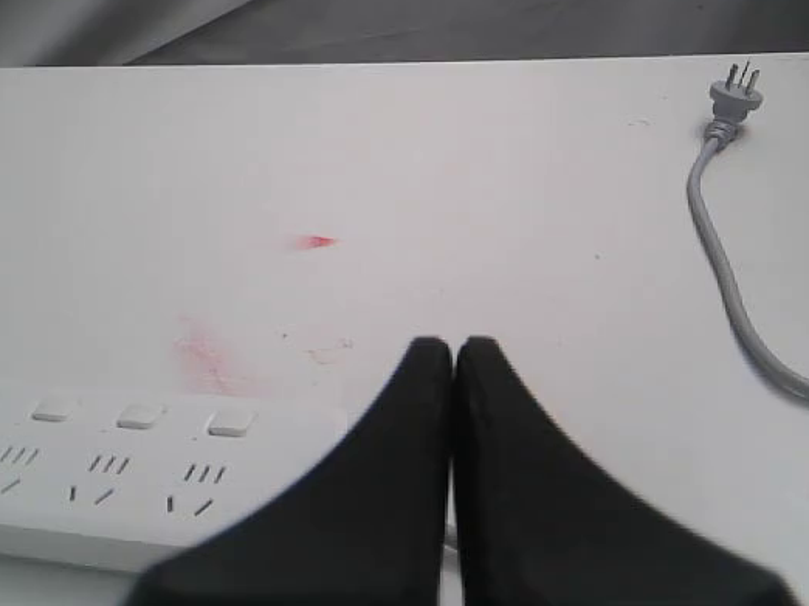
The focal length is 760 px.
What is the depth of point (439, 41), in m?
1.252
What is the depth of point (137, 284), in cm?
45.0
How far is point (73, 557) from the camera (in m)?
0.294
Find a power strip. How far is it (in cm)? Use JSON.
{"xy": [112, 481], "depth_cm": 30.4}
